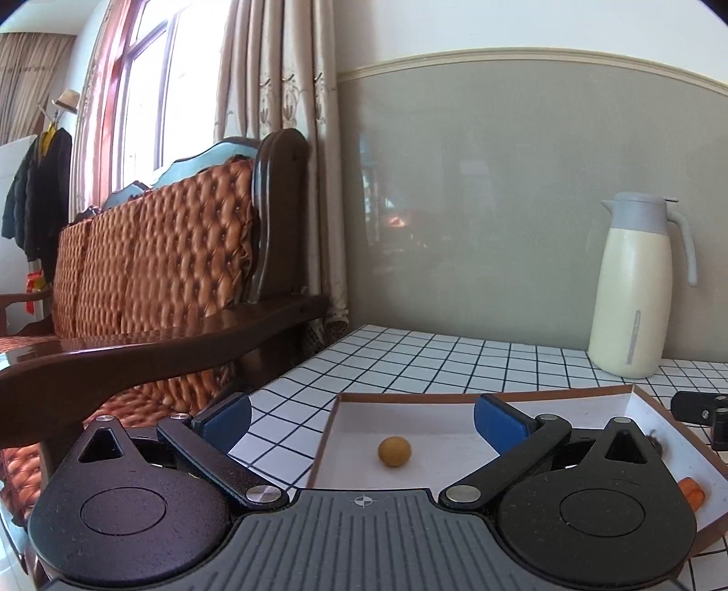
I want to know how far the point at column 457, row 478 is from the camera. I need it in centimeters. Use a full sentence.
Measured from the camera, the point at column 457, row 478 is 25.4 cm away.
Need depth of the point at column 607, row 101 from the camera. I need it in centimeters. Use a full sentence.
The camera is separated from the point at column 607, row 101 by 40.9 cm.
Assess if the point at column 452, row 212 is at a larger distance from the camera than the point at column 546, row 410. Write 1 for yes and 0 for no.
1
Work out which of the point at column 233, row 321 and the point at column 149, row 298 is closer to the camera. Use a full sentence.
Between the point at column 233, row 321 and the point at column 149, row 298, the one more in the foreground is the point at column 233, row 321.
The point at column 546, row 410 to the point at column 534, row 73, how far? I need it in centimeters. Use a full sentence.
The real-world distance between the point at column 546, row 410 and the point at column 534, row 73 is approximately 58.7 cm.
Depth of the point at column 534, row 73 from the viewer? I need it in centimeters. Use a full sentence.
The range from the camera to the point at column 534, row 73 is 45.8 cm.
